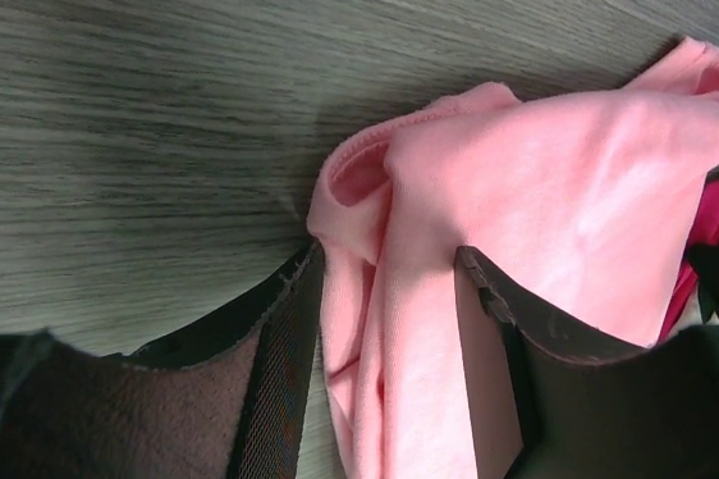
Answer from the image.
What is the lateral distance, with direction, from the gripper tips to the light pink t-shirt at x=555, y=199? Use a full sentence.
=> The horizontal offset in the image from the tool tip to the light pink t-shirt at x=555, y=199 is 55 mm to the right.
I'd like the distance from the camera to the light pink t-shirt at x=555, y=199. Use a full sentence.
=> The camera is separated from the light pink t-shirt at x=555, y=199 by 167 mm.
